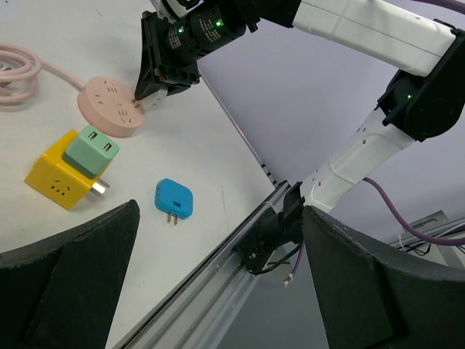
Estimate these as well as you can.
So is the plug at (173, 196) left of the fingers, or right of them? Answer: left
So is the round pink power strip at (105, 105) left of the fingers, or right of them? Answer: left
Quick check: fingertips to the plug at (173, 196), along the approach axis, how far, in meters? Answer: 0.184
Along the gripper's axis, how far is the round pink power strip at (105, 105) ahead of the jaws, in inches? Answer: 10.8
